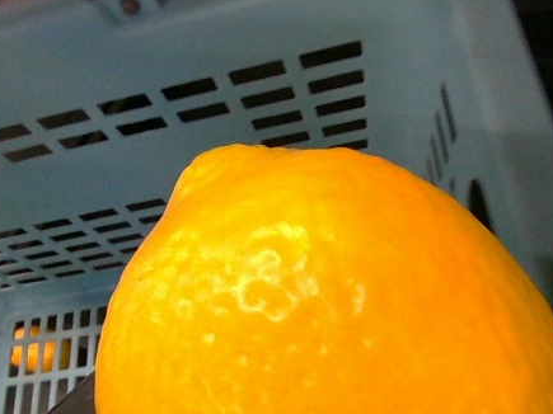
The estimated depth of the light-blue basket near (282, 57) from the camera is 199 millimetres.
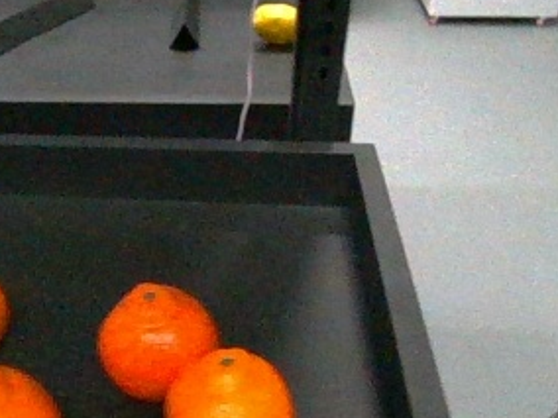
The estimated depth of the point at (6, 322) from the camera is 655 millimetres.
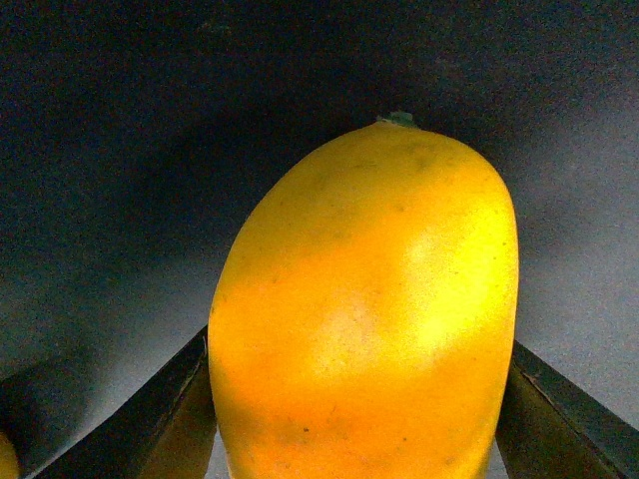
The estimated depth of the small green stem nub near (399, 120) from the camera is 91 millimetres.
